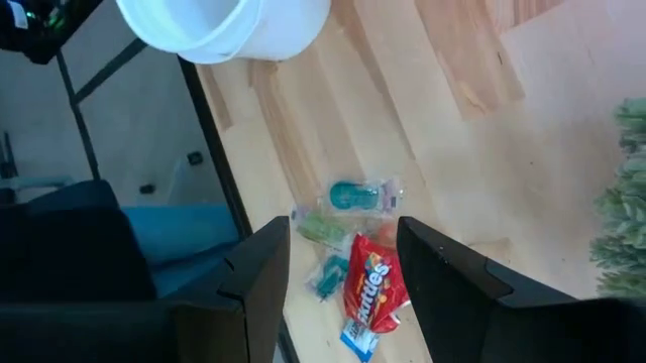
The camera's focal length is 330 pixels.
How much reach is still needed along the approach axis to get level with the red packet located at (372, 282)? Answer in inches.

4.8 in.

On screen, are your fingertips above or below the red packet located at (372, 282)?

Above.

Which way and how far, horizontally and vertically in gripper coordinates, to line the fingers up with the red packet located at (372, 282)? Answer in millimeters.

31 mm to the right / 115 mm down.

